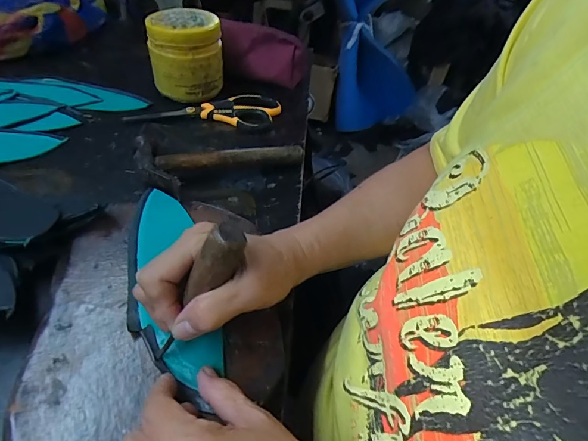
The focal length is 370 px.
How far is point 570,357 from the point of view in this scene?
0.13m

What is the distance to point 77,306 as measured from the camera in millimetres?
294

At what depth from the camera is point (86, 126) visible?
49.0cm

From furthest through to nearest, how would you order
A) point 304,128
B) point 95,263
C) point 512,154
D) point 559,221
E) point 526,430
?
point 304,128, point 95,263, point 512,154, point 559,221, point 526,430

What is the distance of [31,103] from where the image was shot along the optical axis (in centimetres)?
49.3

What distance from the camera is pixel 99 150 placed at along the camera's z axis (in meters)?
0.46

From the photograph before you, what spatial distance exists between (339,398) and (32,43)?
67.7 centimetres

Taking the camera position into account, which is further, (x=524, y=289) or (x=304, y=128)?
(x=304, y=128)

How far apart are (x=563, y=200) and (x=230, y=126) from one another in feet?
1.38

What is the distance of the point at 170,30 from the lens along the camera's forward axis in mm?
474

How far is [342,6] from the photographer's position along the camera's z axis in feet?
4.78

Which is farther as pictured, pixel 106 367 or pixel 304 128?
pixel 304 128

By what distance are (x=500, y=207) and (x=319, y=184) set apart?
926 mm

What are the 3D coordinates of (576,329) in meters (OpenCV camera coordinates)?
(0.100, 0.038, 0.129)

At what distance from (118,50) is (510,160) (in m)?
0.65

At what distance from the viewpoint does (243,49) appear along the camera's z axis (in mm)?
550

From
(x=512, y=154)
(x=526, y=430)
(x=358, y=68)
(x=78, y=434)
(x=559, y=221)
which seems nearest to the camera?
(x=526, y=430)

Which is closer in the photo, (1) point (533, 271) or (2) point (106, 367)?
(1) point (533, 271)

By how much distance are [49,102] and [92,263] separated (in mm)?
305

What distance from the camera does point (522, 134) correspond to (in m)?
0.18

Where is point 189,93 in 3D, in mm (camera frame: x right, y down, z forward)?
(-144, -176, 521)

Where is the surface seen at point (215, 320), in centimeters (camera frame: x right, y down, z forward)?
(-4.6, 5.9, 22.3)

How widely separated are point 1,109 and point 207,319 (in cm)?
44.8
